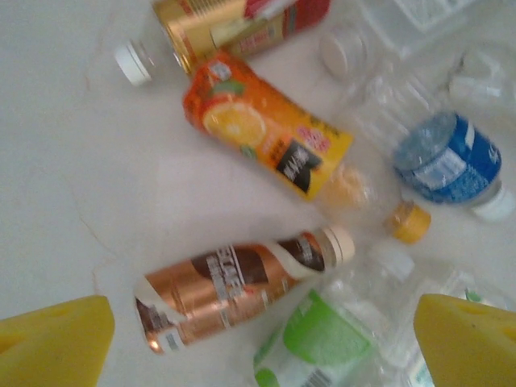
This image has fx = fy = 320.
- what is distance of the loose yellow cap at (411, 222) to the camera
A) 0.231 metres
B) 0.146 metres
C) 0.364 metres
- A) 0.231 metres
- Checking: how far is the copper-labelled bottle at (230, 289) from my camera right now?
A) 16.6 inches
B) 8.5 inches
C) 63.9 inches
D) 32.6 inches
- B) 8.5 inches
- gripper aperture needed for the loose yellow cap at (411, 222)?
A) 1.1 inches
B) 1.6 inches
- A) 1.1 inches
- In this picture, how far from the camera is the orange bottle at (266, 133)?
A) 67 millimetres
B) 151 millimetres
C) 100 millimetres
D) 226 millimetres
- D) 226 millimetres
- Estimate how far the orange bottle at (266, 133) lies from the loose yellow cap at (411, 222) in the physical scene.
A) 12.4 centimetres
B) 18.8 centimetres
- A) 12.4 centimetres
